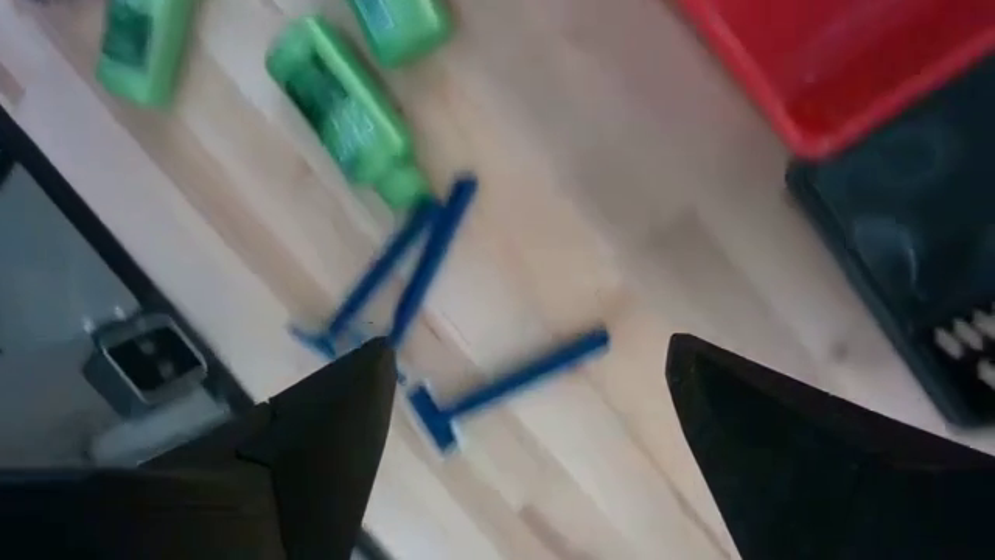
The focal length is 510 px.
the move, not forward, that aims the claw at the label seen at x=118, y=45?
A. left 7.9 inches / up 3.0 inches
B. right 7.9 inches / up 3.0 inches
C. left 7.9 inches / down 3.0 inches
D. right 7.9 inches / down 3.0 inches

A

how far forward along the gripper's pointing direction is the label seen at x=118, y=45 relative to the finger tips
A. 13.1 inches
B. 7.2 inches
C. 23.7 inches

B

